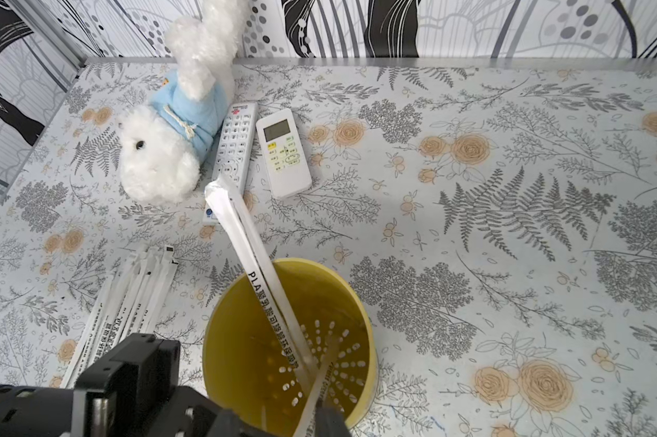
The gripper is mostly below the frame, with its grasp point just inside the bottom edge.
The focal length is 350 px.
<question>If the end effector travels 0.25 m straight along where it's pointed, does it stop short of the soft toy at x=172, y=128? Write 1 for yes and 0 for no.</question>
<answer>1</answer>
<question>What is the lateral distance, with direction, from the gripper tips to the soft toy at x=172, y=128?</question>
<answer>137 mm left</answer>
